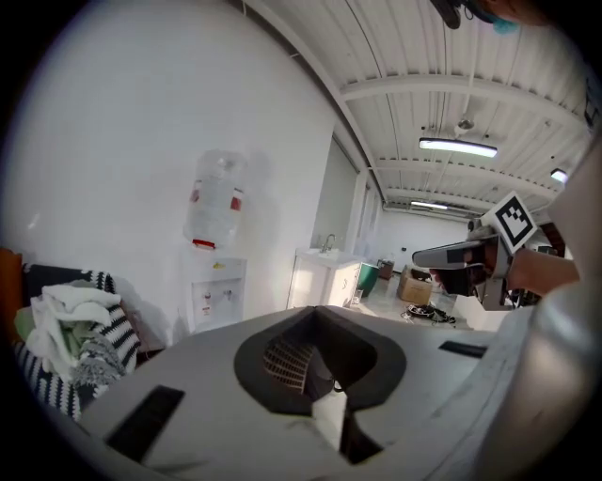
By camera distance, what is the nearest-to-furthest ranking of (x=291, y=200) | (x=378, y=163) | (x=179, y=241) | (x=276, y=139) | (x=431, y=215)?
(x=179, y=241) < (x=276, y=139) < (x=291, y=200) < (x=378, y=163) < (x=431, y=215)

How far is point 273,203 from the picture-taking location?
3.635 feet

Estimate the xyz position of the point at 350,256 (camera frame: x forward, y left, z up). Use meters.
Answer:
(1.958, -0.595, -0.286)

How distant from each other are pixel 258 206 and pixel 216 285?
630 millimetres

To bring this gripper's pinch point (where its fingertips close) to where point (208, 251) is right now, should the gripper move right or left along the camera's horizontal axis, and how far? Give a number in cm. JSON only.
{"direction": "left", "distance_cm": 46.5}

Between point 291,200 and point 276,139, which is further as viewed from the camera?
point 291,200

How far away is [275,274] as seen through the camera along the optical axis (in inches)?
49.66

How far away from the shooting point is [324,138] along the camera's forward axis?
1.490 m

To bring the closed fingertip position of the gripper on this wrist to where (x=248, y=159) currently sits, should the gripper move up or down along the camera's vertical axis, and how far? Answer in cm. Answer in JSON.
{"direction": "up", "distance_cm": 58.1}

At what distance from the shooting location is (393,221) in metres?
4.740

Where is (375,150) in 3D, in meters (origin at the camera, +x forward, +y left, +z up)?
(2.483, -1.372, 1.746)

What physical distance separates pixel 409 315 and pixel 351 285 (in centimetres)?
125.7

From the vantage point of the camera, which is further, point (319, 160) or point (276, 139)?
point (319, 160)

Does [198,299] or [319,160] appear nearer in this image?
[198,299]

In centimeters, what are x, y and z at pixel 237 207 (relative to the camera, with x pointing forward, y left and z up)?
(63.9, 34.5, 14.1)

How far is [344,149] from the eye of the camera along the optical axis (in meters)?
2.250

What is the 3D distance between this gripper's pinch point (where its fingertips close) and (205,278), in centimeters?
60.8

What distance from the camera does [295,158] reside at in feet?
3.960

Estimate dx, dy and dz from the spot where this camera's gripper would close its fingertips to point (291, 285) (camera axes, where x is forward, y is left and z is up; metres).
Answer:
(1.345, 0.193, -0.472)

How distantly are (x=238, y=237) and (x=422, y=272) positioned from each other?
3.405 m

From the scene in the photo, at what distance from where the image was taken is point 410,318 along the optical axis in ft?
5.683

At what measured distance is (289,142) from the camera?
3.620ft

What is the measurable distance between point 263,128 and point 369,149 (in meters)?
2.157

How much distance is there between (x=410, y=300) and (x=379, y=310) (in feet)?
3.257

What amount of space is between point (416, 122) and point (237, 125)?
232.4 centimetres

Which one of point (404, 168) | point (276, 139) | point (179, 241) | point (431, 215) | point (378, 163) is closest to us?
point (179, 241)

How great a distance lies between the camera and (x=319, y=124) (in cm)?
137.0
